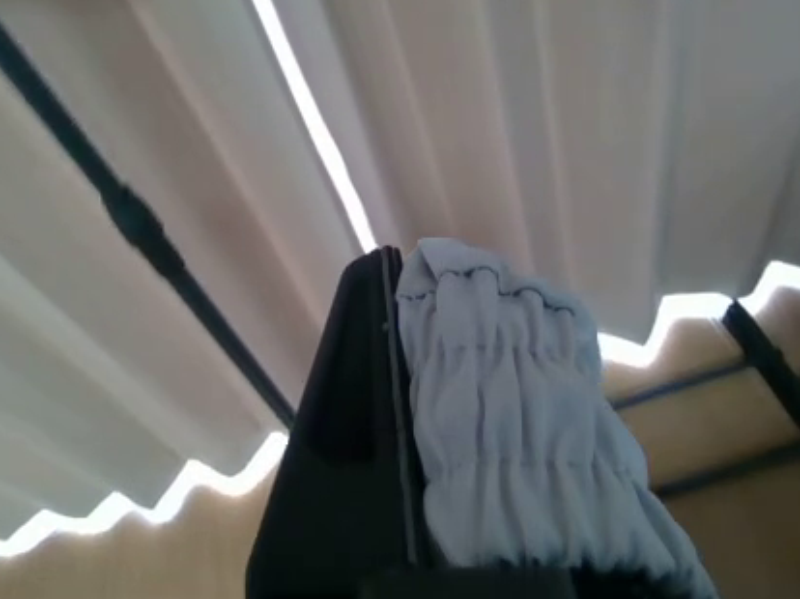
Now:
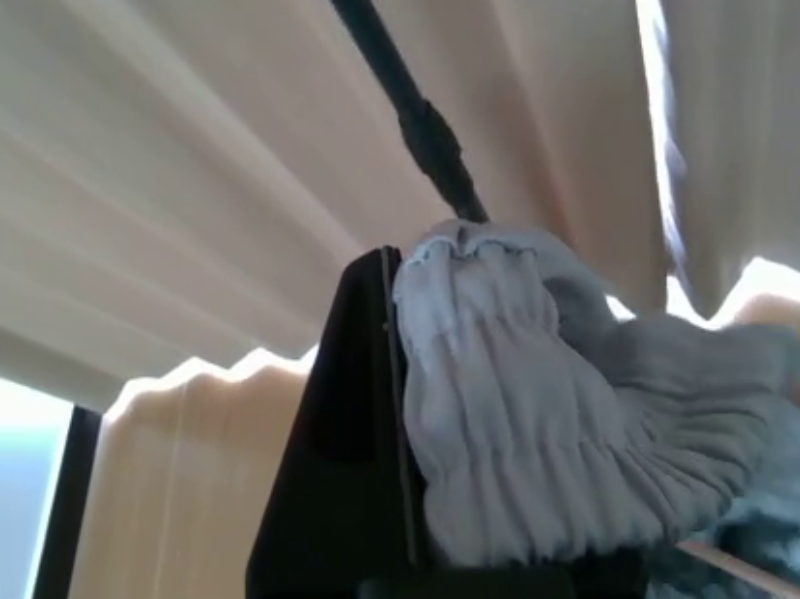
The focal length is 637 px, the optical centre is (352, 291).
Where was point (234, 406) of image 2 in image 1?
[15, 584]
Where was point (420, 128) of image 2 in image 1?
[124, 207]
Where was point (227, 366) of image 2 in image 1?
[5, 537]
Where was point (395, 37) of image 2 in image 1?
[122, 156]
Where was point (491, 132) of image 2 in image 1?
[232, 243]
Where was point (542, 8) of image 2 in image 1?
[248, 134]
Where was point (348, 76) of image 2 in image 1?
[90, 197]
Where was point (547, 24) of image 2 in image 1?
[256, 146]
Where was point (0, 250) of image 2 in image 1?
out of view
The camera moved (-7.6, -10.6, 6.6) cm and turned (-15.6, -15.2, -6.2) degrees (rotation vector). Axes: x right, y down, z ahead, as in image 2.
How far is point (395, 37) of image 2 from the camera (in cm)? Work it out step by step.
In image 1: (122, 156)
Lens distortion: small
Corrected for the turn = (122, 156) rotated by (15.6, 15.2, 6.2) degrees = (313, -45)
Shift in x = 313 - 395 = -82 px
Pixels from centre = 313 - 352 = -39 px
Depth = (focal length * move right - pixels from centre * move ahead) / shift = (637 * (-7.6) - (-39) * 6.6) / (-82) = (-4841.2 - (-257.4)) / (-82) = -4583.8 / (-82) = 55.9 cm
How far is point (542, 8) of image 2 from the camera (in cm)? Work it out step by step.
In image 1: (248, 134)
Lens distortion: small
Corrected for the turn = (248, 134) rotated by (15.6, 15.2, 6.2) degrees = (447, -70)
Shift in x = 447 - 542 = -95 px
Pixels from centre = 447 - 352 = 95 px
Depth = (focal length * move right - pixels from centre * move ahead) / shift = (637 * (-7.6) - 95 * 6.6) / (-95) = (-4841.2 - 627) / (-95) = -5468.2 / (-95) = 57.6 cm
